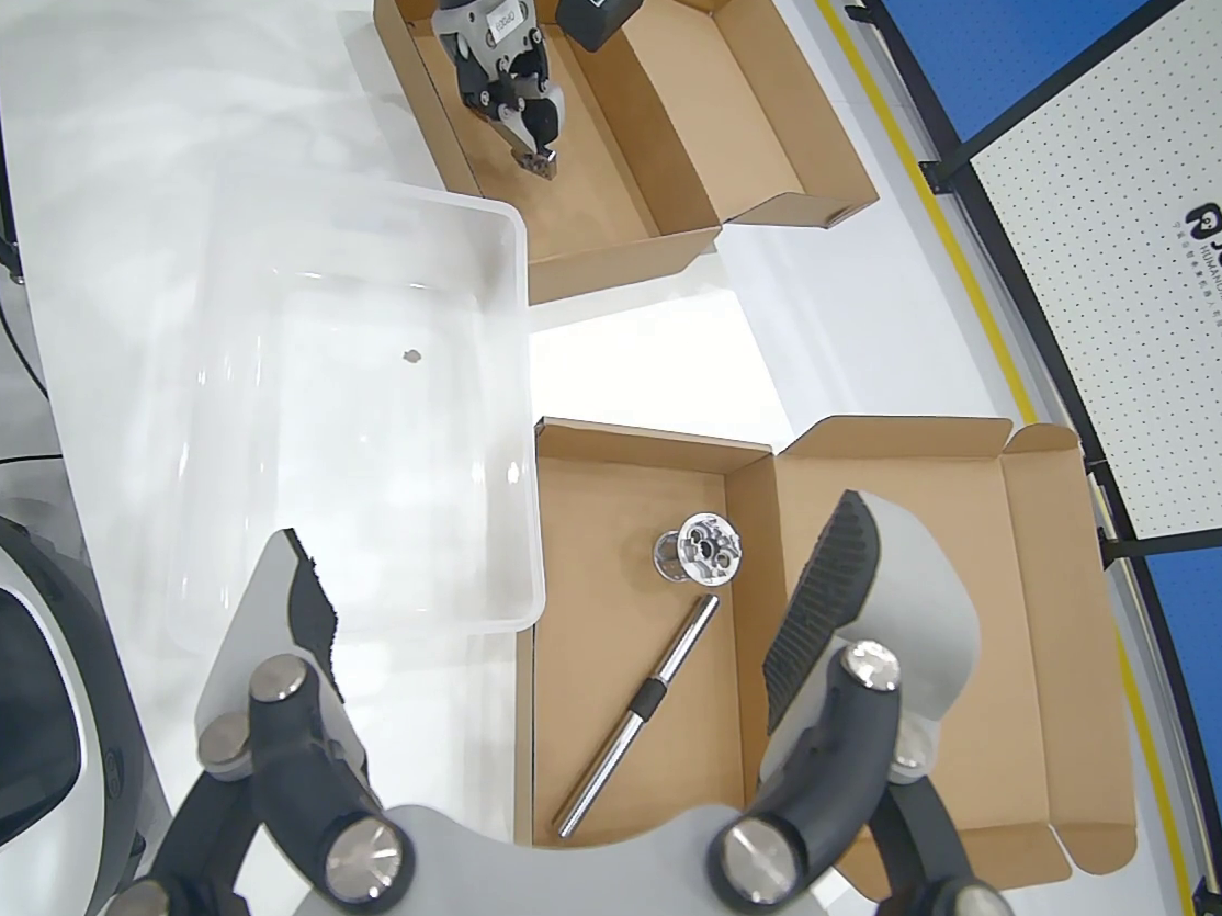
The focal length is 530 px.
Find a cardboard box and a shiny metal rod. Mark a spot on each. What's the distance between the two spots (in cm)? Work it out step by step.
Cardboard box: pixel (1033, 751), depth ≈ 39.2 cm
Shiny metal rod: pixel (653, 691), depth ≈ 41.8 cm
Offset in the image plane ≈ 30.6 cm
Depth offset = 41.8 − 39.2 = 2.6 cm
Straight-line distance = √(offset in the image plane² + depth offset²) = √(30.6² + 2.6²) = 30.7 cm
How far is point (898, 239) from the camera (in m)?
1.66
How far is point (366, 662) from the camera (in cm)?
36.4
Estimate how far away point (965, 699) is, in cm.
40.2
